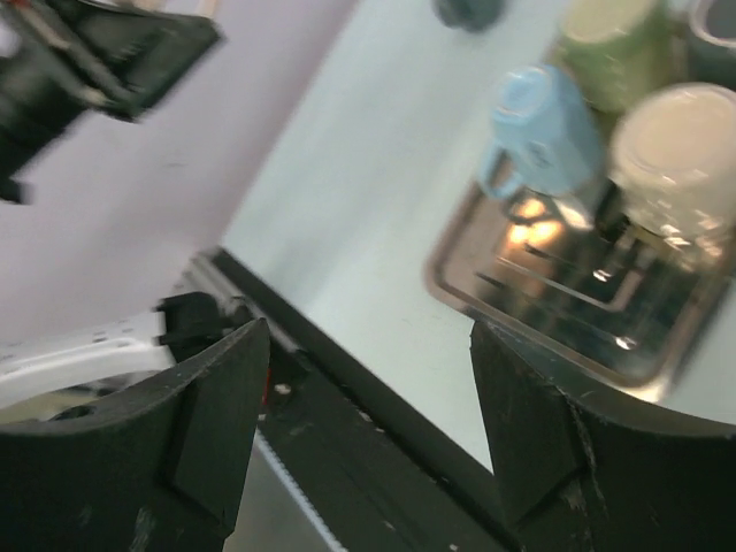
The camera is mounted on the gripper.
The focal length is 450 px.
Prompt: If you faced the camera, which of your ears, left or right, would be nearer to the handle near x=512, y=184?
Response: left

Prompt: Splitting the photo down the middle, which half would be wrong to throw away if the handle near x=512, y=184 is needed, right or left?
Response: right

